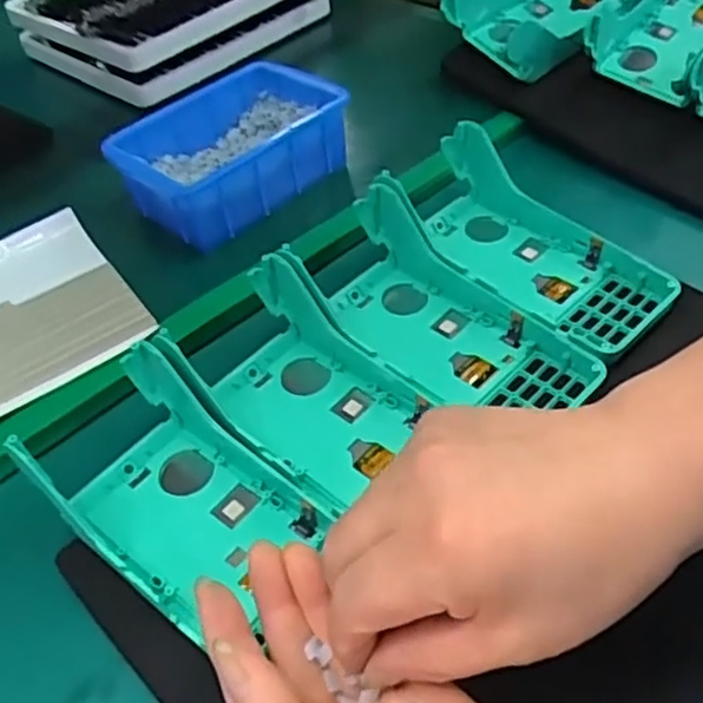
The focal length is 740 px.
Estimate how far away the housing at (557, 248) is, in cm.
42.5
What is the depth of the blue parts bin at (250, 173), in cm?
51.5
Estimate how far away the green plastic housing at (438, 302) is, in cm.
38.9
